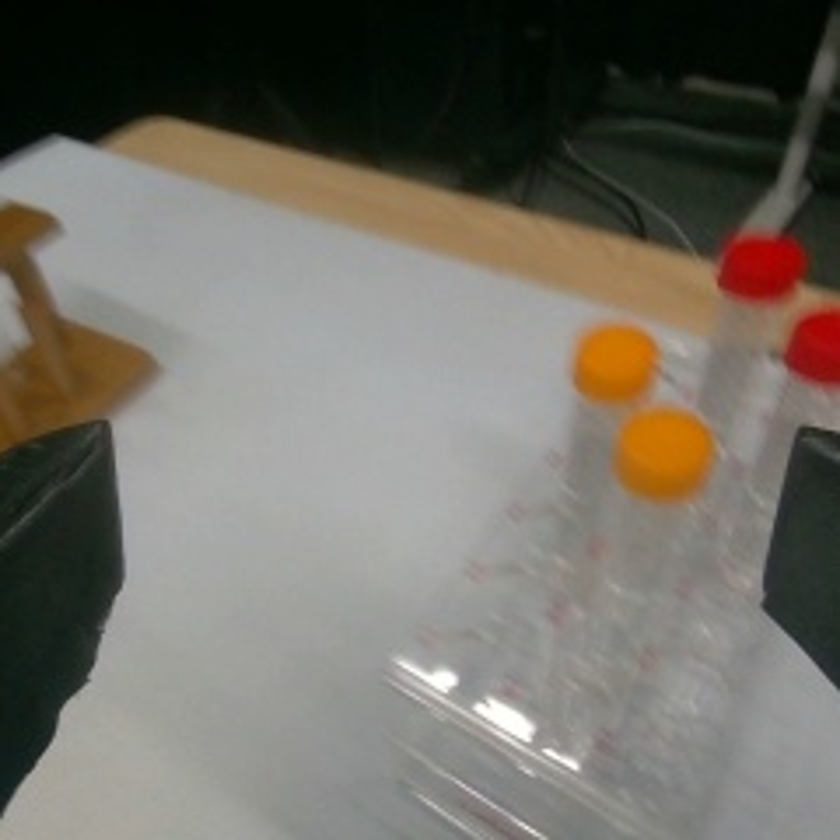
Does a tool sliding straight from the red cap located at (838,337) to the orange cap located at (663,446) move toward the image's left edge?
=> yes
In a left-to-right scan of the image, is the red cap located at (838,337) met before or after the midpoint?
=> after
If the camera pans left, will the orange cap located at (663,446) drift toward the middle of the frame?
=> no
